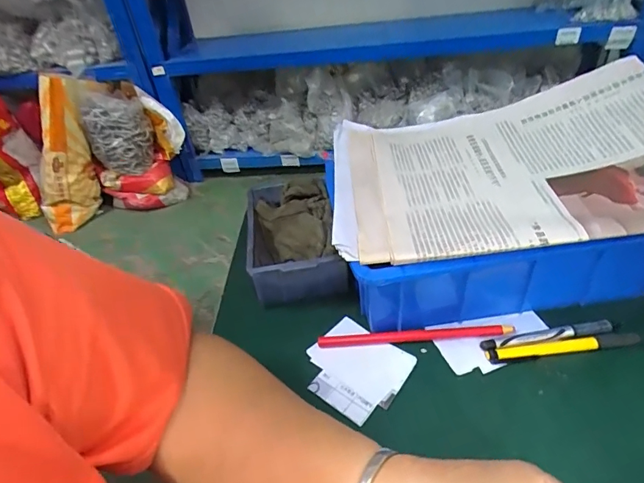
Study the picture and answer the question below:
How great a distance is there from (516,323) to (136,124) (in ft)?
9.092

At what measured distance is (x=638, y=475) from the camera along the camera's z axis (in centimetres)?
28.6

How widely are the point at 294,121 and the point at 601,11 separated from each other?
1.438 meters

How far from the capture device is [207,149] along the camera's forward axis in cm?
265.8

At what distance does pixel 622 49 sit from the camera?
1.432 m

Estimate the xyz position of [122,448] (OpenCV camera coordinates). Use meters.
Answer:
(-0.107, 0.111, 0.225)

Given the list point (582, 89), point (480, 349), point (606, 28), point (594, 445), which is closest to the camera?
point (594, 445)

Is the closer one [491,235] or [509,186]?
[491,235]

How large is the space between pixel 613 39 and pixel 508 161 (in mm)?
1457

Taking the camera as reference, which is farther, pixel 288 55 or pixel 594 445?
pixel 288 55

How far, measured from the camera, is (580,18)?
1.402 m

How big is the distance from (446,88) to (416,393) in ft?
5.445

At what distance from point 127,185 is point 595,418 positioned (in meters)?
2.416

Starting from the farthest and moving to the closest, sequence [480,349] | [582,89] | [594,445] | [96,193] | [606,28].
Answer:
[96,193] > [606,28] > [582,89] > [480,349] > [594,445]

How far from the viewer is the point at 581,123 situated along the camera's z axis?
0.378 m

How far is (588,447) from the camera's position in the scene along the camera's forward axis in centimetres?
29.8

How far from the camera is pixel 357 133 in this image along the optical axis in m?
0.465

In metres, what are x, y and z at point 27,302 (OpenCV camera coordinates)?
(-0.118, 0.024, 0.167)

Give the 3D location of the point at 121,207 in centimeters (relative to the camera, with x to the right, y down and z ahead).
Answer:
(-112.5, -19.3, 234.4)

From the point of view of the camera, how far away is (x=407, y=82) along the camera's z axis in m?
1.785

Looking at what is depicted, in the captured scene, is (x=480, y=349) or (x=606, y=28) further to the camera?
(x=606, y=28)

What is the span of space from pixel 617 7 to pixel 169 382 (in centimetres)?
175.5

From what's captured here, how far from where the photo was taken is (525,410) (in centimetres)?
31.6
